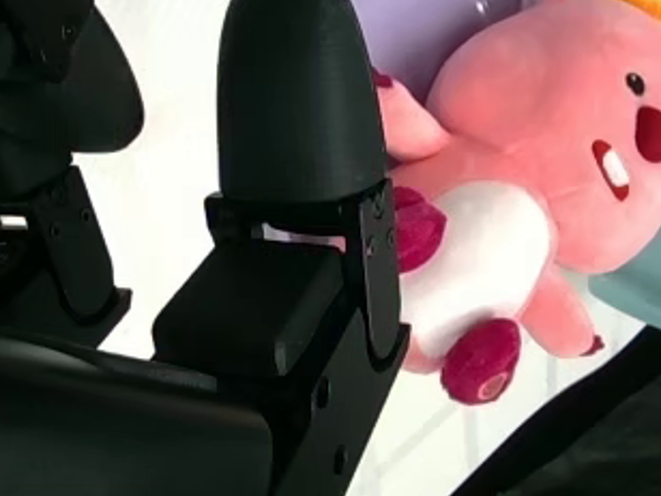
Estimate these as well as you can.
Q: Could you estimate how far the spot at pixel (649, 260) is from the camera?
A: 51.5 cm
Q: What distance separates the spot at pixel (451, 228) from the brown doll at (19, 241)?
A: This photo doesn't show any brown doll.
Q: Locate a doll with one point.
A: (554, 168)
